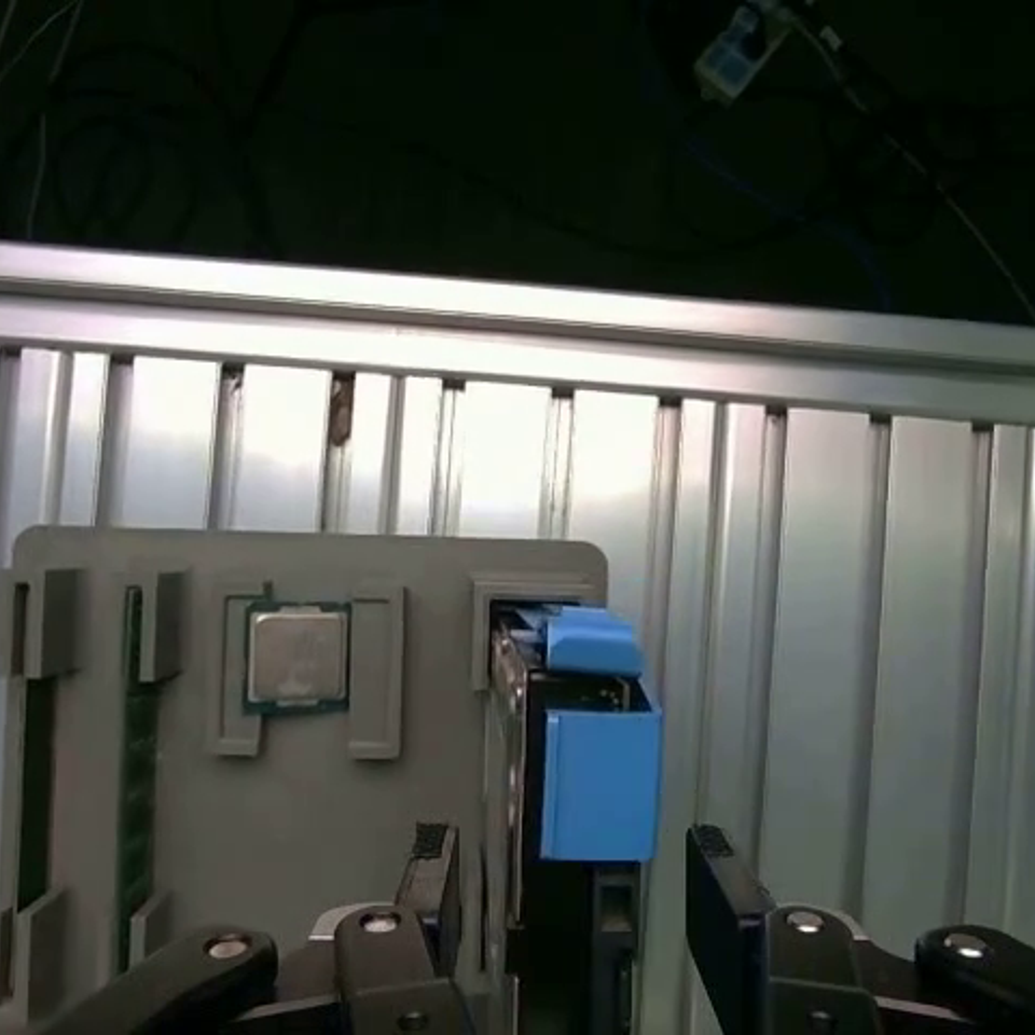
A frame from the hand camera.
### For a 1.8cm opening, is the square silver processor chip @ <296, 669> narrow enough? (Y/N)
N

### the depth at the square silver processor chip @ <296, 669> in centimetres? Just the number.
28.8

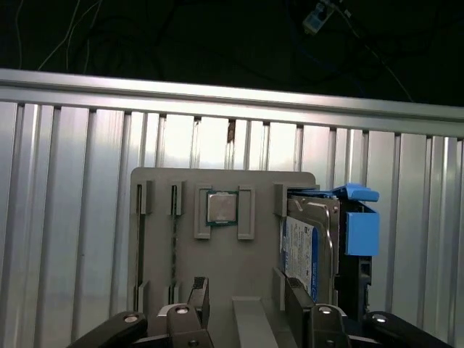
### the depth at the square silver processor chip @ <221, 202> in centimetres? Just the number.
31.2

